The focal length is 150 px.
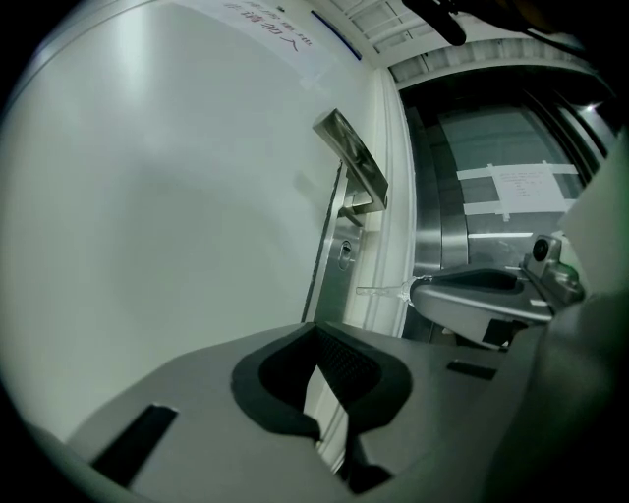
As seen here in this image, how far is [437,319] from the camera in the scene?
0.262 feet

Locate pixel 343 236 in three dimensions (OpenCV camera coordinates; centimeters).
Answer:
(3.5, -1.8, 18.6)

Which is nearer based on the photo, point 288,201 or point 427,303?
point 427,303

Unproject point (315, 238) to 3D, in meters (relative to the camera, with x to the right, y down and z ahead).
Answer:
(0.000, -0.014, 0.170)

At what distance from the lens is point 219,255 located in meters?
0.102

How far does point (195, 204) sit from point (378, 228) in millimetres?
234

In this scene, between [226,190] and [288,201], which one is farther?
[288,201]

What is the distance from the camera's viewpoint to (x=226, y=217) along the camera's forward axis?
10.5 centimetres

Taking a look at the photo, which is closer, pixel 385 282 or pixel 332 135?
pixel 332 135

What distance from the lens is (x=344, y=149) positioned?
113mm

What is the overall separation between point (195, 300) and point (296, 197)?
0.130 meters

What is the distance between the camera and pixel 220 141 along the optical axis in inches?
3.74

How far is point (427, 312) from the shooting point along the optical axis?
8.8cm

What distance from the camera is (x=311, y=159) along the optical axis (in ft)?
0.533

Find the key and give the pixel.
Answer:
(384,290)

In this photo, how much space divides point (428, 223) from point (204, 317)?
0.581 m

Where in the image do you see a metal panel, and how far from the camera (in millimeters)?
(428, 216), 425 millimeters

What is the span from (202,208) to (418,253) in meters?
0.520

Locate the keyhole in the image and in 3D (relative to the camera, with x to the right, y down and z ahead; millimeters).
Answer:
[344,252], at (37, 3, 189)

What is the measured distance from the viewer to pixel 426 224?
1.389ft
